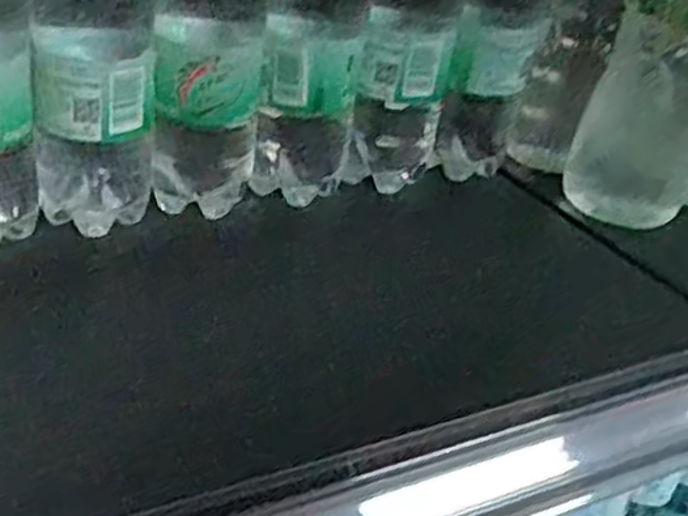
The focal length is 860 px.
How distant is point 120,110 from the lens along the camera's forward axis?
0.414 meters

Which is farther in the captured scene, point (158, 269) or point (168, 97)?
point (158, 269)

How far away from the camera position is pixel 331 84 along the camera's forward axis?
47.2 centimetres

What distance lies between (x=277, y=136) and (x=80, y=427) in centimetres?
21.3

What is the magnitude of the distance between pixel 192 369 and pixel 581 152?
27.4 cm

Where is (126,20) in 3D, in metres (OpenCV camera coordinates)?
(-0.101, -0.111, 0.394)

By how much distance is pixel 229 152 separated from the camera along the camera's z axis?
473mm

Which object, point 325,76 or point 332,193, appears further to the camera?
point 332,193

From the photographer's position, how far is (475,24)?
505mm

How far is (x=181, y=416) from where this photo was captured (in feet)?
1.740

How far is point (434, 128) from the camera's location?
1.746 feet

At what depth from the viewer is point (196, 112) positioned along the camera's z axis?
436 millimetres

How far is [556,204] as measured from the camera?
550 mm

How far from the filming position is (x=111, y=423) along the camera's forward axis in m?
0.518

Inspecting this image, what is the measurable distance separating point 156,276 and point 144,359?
56 millimetres

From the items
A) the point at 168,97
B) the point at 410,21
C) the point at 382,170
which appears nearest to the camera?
the point at 168,97

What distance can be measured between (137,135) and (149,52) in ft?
0.135

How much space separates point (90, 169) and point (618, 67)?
0.312 meters

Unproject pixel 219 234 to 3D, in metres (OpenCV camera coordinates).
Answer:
(-0.072, -0.014, 0.493)

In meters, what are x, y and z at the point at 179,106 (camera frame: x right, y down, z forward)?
(-0.083, -0.077, 0.433)

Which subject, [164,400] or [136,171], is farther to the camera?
[164,400]

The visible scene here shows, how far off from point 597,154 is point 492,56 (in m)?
0.089

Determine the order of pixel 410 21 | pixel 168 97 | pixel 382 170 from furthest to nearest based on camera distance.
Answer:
1. pixel 382 170
2. pixel 410 21
3. pixel 168 97
